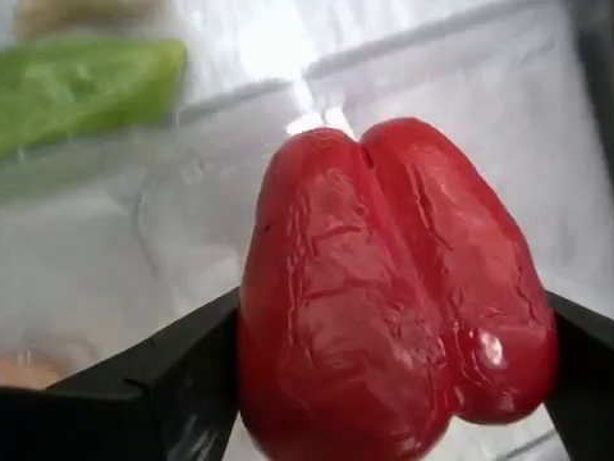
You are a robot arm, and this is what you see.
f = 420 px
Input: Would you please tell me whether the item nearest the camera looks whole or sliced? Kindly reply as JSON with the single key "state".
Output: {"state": "whole"}
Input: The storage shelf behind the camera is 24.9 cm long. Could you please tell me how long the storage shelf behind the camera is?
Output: The storage shelf is 24.9 cm long.
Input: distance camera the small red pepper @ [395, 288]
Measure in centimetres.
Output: 7.4 cm
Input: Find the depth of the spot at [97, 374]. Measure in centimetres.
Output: 6.5 cm
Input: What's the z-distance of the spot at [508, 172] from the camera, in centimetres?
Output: 22.4 cm
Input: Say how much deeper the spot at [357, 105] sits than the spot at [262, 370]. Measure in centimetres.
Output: 13.8 cm
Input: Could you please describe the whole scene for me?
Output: A shiny, slightly wrinkled red pepper is close to the camera, between dark gripper fingers. Behind it is a blurry clear container on a pale surface, with a green vegetable partly in view at the upper left.
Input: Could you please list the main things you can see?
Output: Red pepper, green vegetable, clear container, dark gripper fingers
